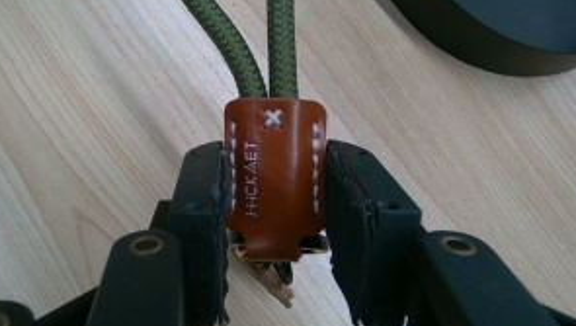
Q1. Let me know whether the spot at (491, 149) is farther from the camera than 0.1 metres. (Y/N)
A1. Y

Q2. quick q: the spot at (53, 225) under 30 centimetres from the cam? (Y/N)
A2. Y

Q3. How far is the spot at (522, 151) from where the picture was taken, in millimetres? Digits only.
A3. 220

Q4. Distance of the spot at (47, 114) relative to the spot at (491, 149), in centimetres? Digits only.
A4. 20.9

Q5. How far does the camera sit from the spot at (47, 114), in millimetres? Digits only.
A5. 179

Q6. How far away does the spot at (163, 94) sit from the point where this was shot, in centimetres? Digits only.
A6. 19.0

